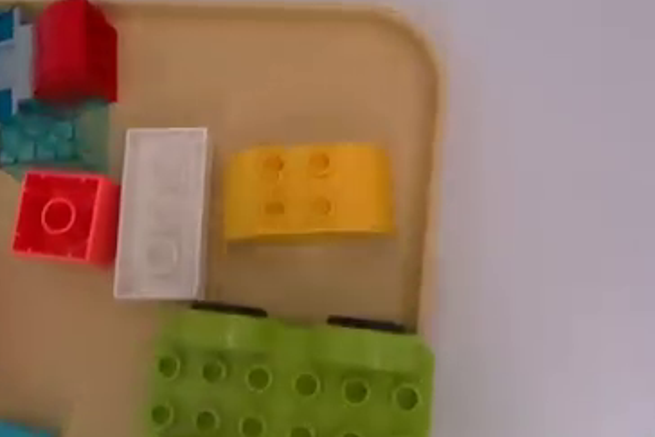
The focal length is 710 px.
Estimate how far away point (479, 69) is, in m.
0.268
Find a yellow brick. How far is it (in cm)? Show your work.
Location: (306, 195)
Opposite edges: (221, 196), (392, 188)
Apparent size = √((392 − 221)² + (196 − 188)²) = 171 px
True size ≈ 6.1 cm
Distance from the camera = focal length × true size / apparent size = 710 × 6.1 / 171 = 25.3 cm
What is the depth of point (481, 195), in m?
0.259
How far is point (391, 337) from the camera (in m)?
0.222
